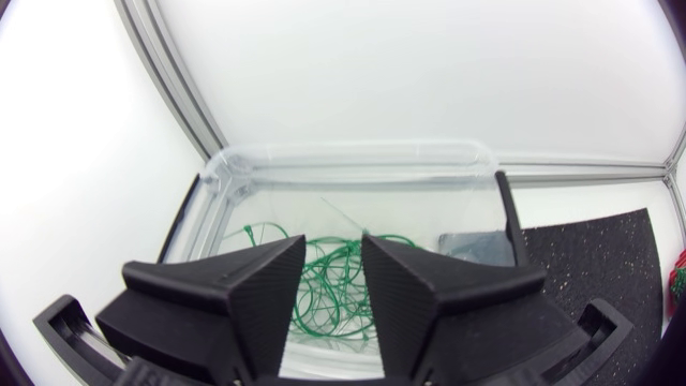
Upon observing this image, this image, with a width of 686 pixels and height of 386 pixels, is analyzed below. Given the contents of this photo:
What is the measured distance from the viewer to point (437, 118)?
12.68 inches

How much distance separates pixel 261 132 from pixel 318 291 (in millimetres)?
267

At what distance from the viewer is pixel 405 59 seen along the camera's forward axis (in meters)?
0.26

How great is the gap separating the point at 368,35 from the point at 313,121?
0.16m

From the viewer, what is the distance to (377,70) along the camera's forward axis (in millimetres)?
282

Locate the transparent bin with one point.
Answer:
(354,156)

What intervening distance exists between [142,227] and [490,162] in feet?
1.77

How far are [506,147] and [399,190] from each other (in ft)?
0.67

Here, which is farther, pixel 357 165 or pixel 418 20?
pixel 357 165

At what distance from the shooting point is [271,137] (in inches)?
15.78

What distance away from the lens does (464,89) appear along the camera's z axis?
277 mm

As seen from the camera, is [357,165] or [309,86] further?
[357,165]

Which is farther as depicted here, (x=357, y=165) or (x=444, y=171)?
(x=357, y=165)

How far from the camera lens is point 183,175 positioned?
1.137ft

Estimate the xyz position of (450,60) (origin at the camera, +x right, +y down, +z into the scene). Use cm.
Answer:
(14.5, -14.1, 25.1)

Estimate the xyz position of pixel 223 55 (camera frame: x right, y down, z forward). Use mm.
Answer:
(-153, -167, 286)

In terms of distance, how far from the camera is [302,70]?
0.30 metres

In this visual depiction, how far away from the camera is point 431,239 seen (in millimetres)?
317
